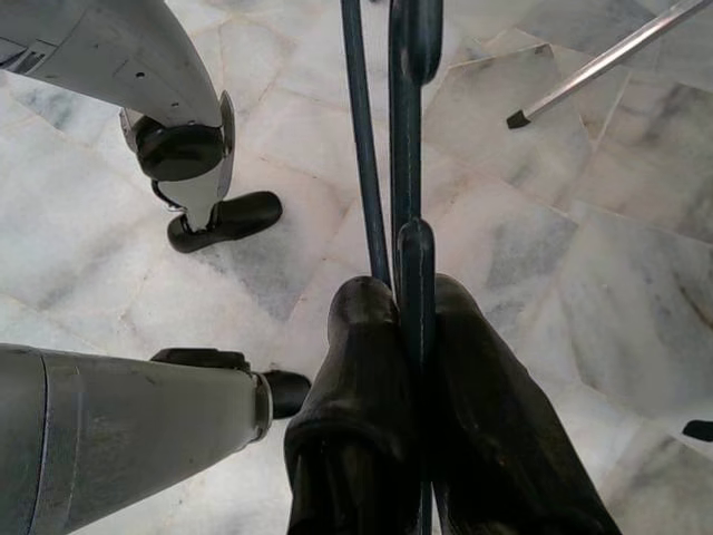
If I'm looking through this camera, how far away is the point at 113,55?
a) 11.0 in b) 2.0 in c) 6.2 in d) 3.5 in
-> a) 11.0 in
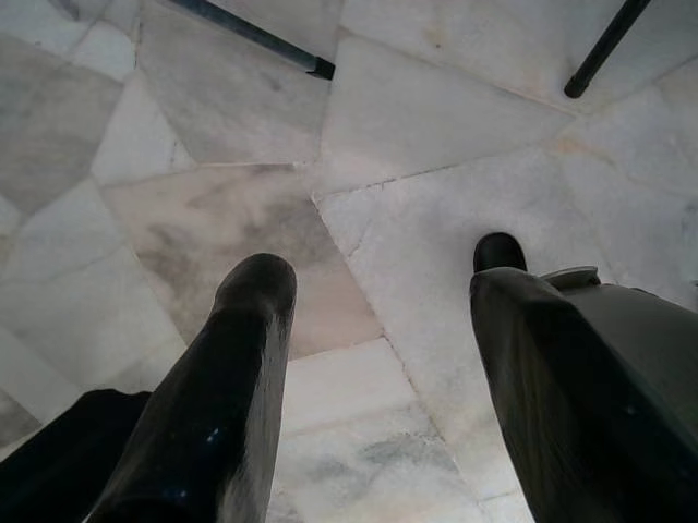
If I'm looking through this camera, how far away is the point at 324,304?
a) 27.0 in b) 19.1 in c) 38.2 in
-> a) 27.0 in
